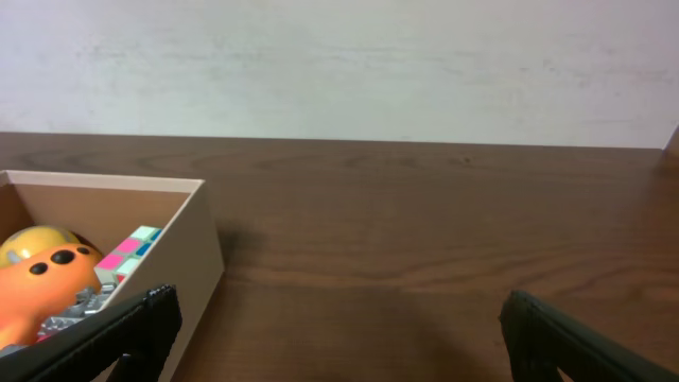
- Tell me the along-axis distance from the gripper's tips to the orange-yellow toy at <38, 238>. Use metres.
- approximately 0.175 metres
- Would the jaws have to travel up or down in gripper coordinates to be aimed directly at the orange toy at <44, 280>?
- down
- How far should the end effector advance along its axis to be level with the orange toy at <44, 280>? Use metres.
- approximately 0.120 metres
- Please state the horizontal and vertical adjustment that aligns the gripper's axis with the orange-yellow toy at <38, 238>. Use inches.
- left: 10.1 inches, then down: 3.5 inches
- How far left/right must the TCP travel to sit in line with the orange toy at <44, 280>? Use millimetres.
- left: 208 millimetres
